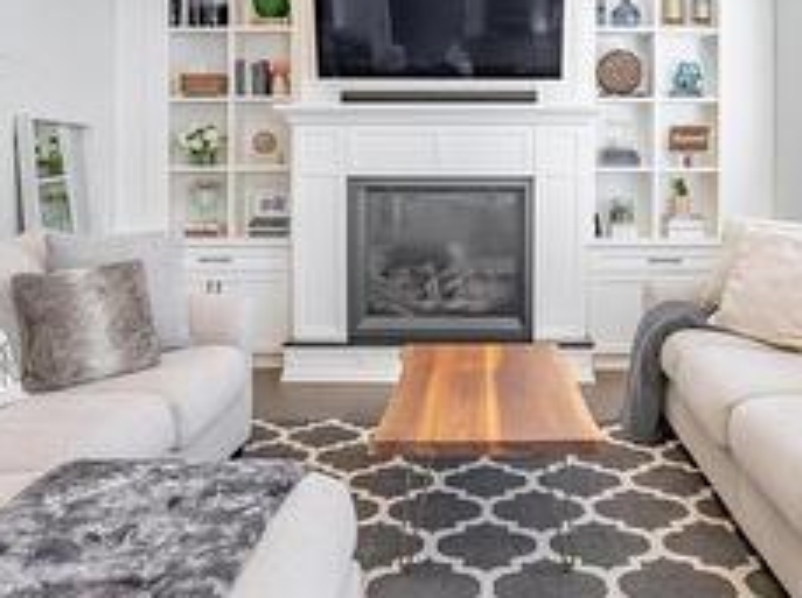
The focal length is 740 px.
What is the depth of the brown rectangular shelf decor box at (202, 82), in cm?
434.0
